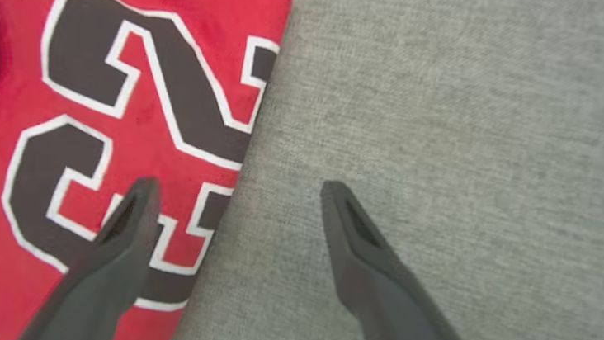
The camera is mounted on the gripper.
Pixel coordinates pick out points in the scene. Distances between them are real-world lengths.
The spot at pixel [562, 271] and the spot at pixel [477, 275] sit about 2 cm from each other.
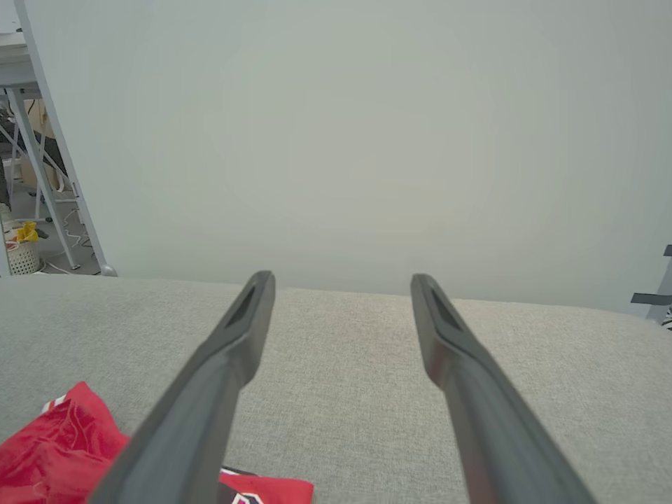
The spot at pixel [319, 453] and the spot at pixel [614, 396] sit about 26 cm from each other.
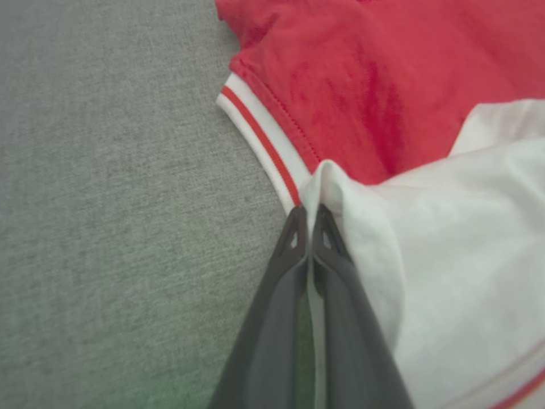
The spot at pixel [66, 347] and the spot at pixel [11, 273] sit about 3 cm from each other.
